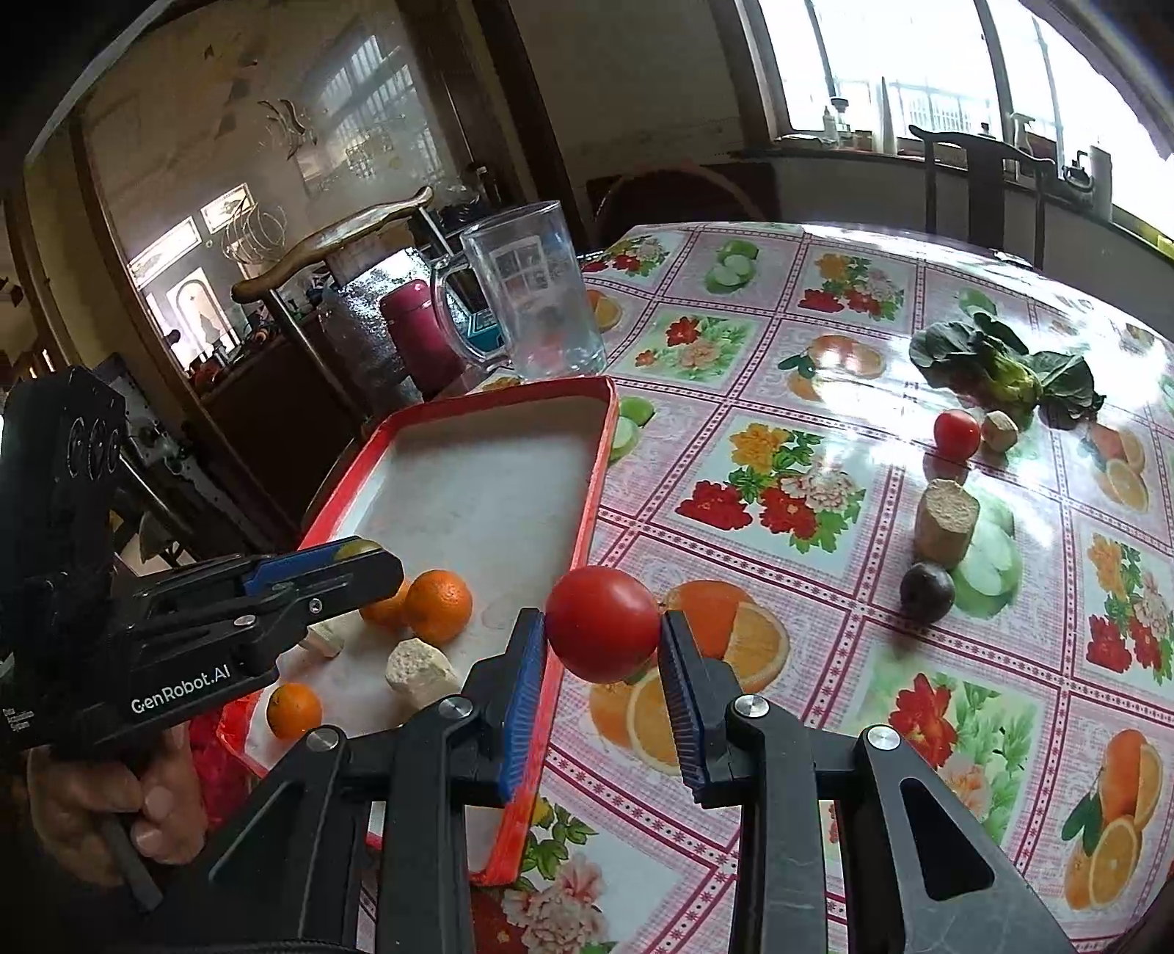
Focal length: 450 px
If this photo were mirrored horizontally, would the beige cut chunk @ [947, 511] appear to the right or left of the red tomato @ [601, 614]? left
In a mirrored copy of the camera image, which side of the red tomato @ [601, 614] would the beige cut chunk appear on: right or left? left
